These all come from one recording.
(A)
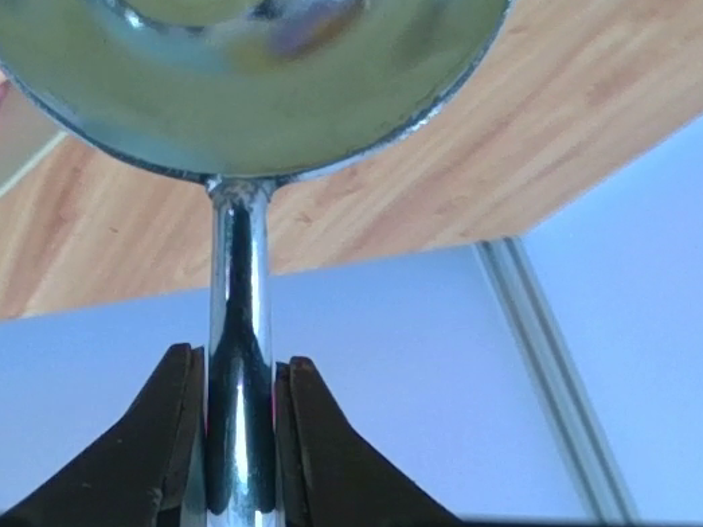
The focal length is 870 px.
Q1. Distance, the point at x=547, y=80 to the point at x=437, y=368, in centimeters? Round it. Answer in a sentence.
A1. In the real scene, the point at x=547, y=80 and the point at x=437, y=368 are separated by 36 cm, point to point.

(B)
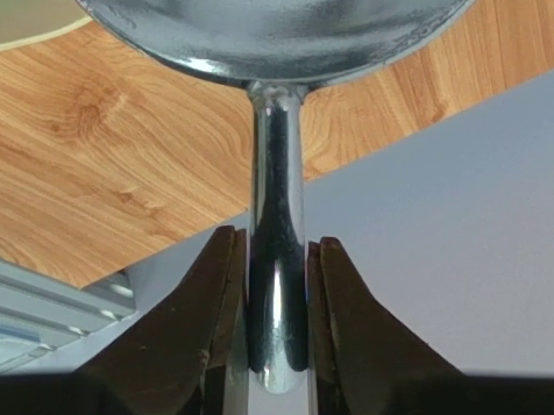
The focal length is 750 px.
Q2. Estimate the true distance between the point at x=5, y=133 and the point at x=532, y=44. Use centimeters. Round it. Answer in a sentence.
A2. The Euclidean distance from the point at x=5, y=133 to the point at x=532, y=44 measures 27 cm.

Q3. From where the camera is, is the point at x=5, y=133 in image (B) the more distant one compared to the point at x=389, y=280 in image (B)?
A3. no

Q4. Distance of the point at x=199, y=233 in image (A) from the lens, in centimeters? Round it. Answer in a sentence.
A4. The point at x=199, y=233 in image (A) sits 51 cm from the camera.

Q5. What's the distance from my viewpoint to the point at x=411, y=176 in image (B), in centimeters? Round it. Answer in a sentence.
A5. From where the picture was taken, the point at x=411, y=176 in image (B) is about 51 cm away.

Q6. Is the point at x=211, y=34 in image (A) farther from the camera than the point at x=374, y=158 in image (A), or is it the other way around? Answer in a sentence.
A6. Comparing the point at x=374, y=158 in image (A) and the point at x=211, y=34 in image (A), the more distant object is the point at x=374, y=158 in image (A).

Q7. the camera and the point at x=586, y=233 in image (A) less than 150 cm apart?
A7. yes

